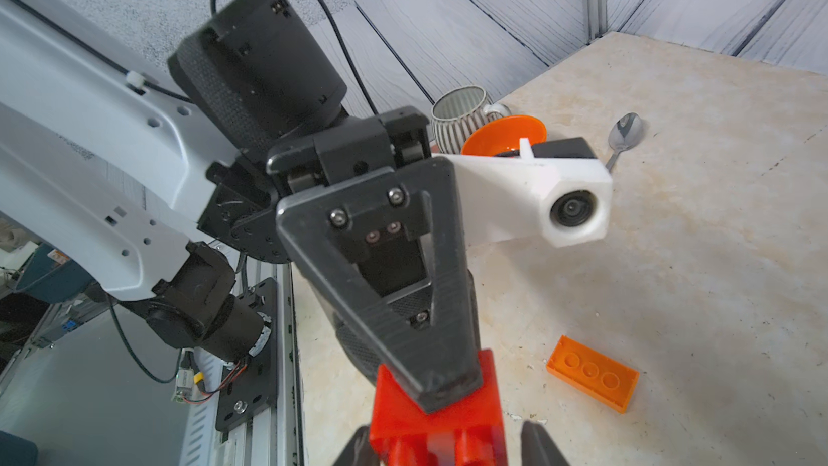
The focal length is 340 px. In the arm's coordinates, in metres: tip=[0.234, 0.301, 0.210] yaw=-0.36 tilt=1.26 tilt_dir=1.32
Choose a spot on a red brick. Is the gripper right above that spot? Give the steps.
Red brick: pixel (437, 420)
Going straight down, the gripper lands at: (453, 432)
Error right in the image ≈ 0.002 m
Error up in the image ≈ -0.003 m
Image right, in the arm's axes = (cos(yaw), sin(yaw)) = (cos(-0.36), sin(-0.36)) = (0.936, -0.352)
Image up, in the arm's axes = (-sin(yaw), cos(yaw)) = (0.352, 0.936)
Move = error right * image right + error up * image up = 0.002 * (0.936, -0.352) + (-0.003) * (0.352, 0.936) = (0.001, -0.004) m
Target = tip + move = (0.234, 0.301) + (0.001, -0.004) = (0.235, 0.297) m
Length of the move = sqrt(0.001^2 + (-0.004)^2) = 0.004 m
Lined up (within 0.02 m)? 0.004 < 0.02, so yes
